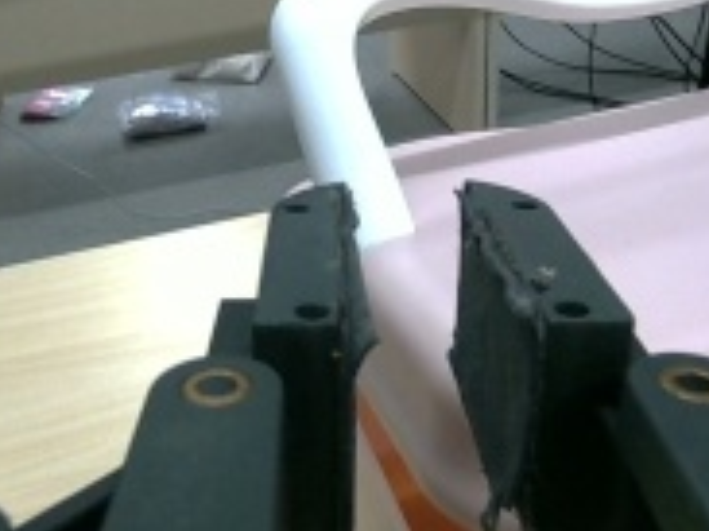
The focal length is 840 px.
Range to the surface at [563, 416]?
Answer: 3.1 in
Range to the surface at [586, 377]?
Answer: 3.0 in
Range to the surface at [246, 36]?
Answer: 62.7 in
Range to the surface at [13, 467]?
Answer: 14.4 in
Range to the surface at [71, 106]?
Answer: 87.8 in
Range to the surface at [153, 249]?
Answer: 19.8 in
